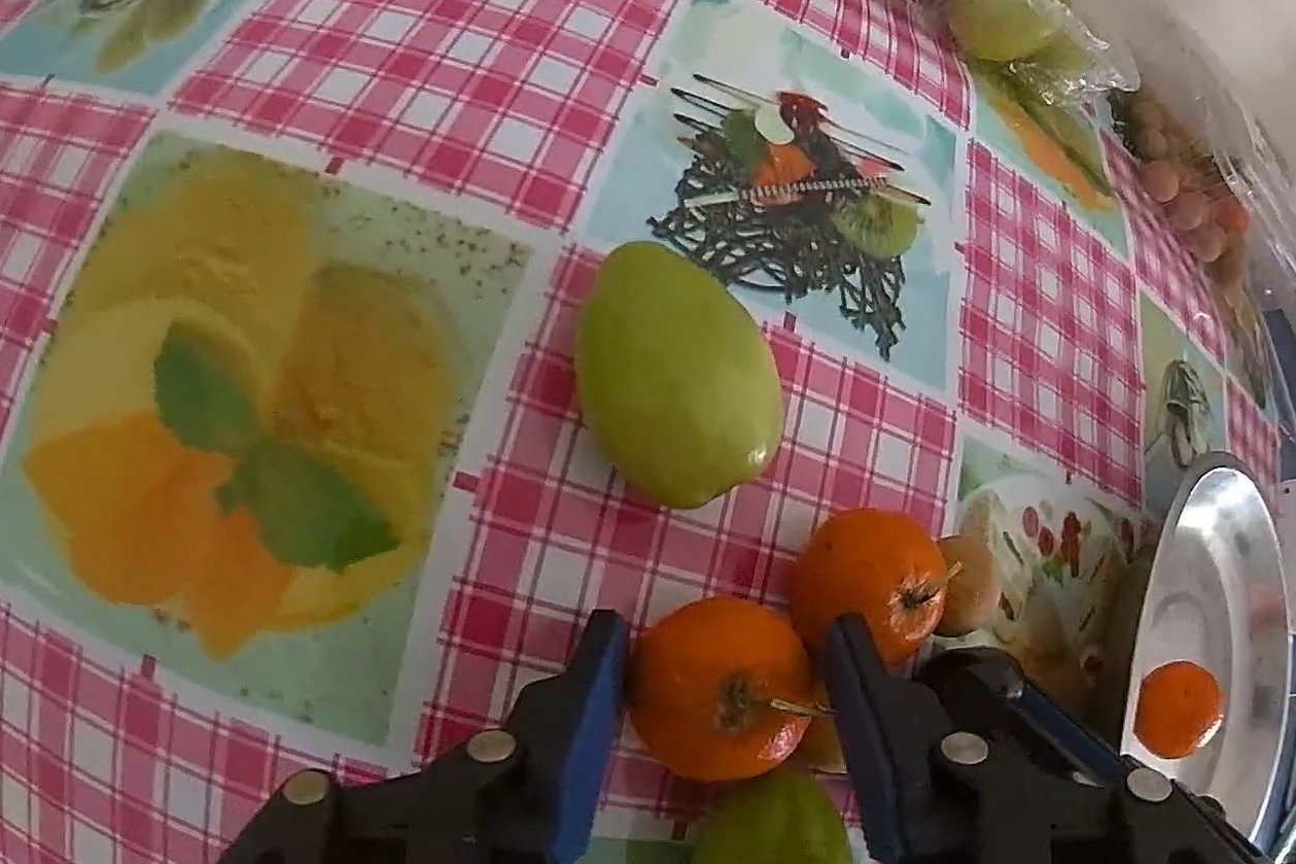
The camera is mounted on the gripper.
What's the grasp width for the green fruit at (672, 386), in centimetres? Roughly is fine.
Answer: Around 4 centimetres across.
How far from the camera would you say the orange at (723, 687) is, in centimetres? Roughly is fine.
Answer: The depth is 11 centimetres.
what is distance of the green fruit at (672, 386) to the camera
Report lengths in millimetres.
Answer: Its depth is about 112 millimetres.
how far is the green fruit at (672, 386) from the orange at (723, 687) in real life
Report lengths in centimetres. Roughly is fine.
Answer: It comes to 5 centimetres.
